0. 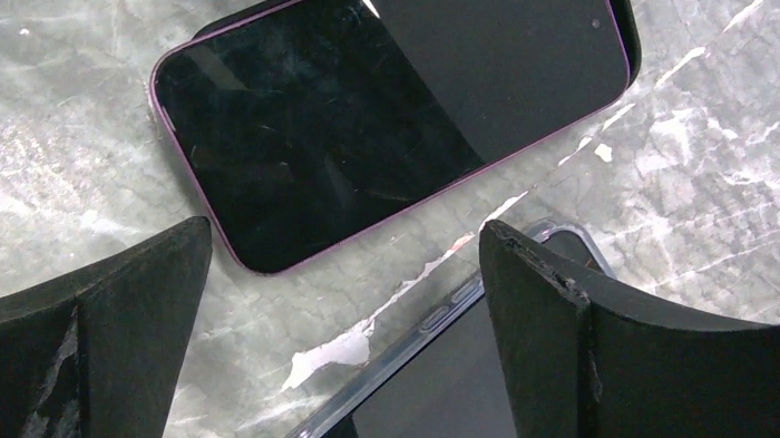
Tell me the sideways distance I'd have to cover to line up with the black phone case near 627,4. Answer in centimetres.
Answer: Right: 10.0 centimeters.
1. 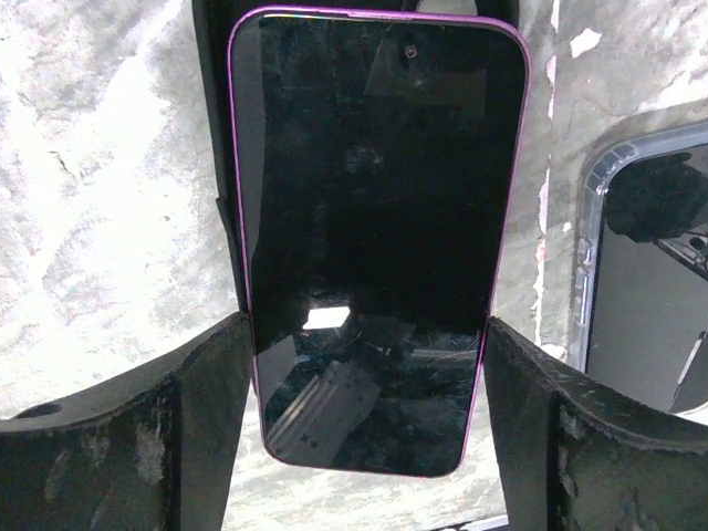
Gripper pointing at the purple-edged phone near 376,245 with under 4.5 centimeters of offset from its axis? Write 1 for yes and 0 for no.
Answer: 1
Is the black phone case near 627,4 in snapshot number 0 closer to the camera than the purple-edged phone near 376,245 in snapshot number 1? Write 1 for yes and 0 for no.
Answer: 0
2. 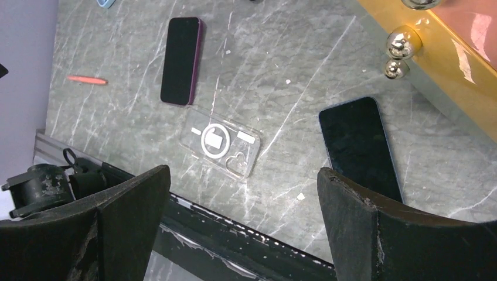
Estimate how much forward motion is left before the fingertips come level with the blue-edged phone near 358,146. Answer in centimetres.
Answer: 11.1 centimeters.
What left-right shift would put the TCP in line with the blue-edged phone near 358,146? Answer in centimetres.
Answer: Right: 13.4 centimeters.
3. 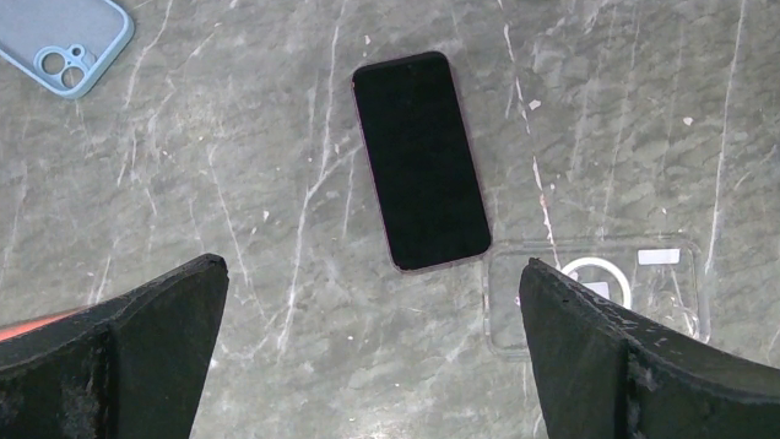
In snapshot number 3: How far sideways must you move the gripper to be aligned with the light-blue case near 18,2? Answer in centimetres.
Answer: Left: 26.7 centimeters.
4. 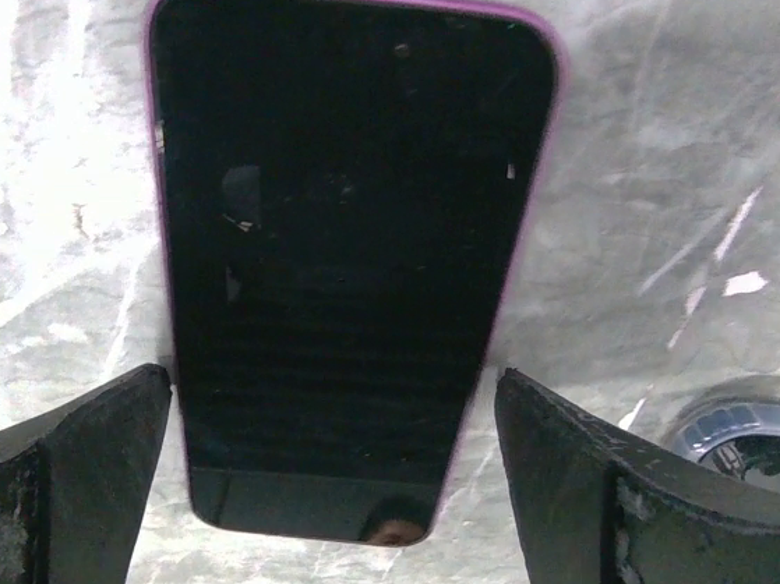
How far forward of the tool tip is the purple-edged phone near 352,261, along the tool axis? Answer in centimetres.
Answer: 0.8 centimeters.
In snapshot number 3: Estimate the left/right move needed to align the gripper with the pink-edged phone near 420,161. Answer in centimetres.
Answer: Right: 2.4 centimeters.
